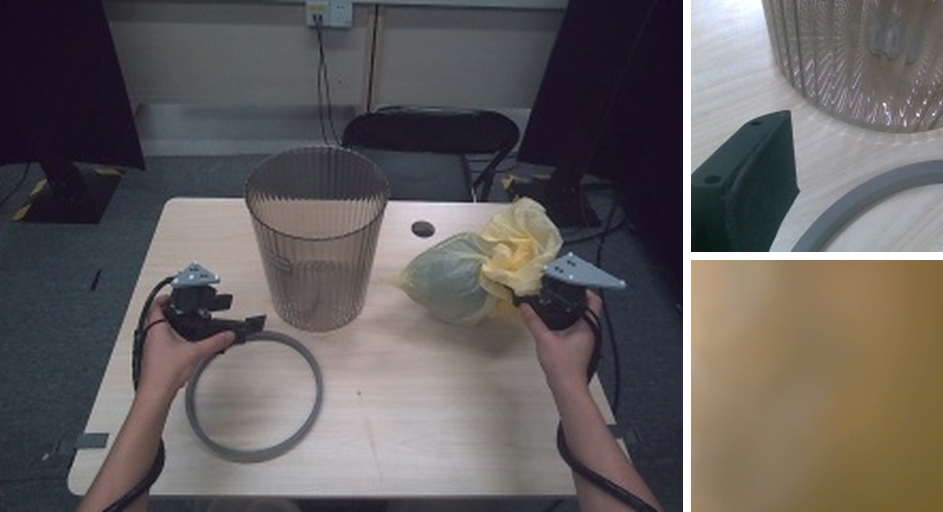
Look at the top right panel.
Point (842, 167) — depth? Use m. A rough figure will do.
approximately 0.22 m

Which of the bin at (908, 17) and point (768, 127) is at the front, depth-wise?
point (768, 127)

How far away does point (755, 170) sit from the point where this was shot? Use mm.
approximately 81 mm

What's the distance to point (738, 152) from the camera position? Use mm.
approximately 82 mm

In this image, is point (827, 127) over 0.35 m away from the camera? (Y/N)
N

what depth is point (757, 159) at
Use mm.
approximately 81 mm

